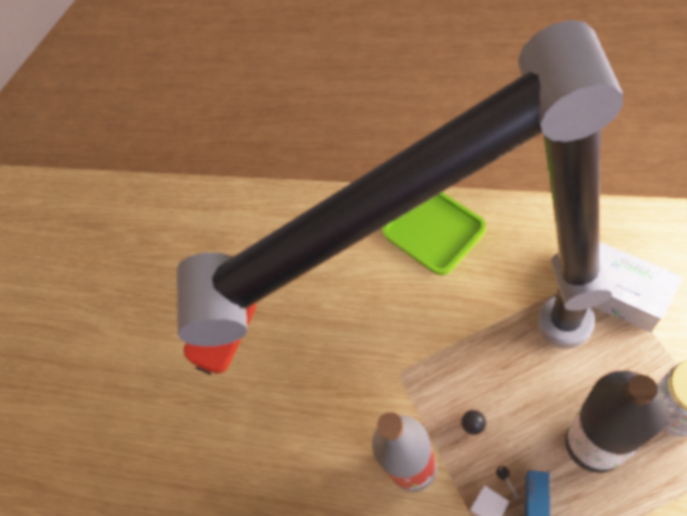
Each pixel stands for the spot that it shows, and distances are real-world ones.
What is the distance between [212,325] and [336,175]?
5.453 feet

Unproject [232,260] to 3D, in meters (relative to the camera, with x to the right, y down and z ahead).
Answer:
(-0.105, 0.003, 0.594)

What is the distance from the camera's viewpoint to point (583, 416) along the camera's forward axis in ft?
2.614

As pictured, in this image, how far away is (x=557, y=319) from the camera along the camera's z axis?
0.976 metres

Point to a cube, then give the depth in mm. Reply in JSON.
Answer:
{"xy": [489, 506], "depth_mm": 898}

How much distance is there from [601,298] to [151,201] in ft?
2.976

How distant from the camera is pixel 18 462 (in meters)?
1.112

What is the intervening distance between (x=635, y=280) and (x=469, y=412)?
1.095ft

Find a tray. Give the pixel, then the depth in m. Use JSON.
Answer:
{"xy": [436, 234], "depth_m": 1.162}

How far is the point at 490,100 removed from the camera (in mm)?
526

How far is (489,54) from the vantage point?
232.9cm

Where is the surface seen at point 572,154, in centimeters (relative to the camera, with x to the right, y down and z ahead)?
(20.9, -9.4, 57.5)

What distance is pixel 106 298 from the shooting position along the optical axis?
1.237m

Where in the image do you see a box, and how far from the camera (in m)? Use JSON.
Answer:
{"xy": [536, 506], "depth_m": 0.858}

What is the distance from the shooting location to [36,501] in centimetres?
107.3

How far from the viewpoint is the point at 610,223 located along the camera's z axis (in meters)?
1.110

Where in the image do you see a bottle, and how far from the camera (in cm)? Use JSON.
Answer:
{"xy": [403, 452], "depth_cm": 77.6}
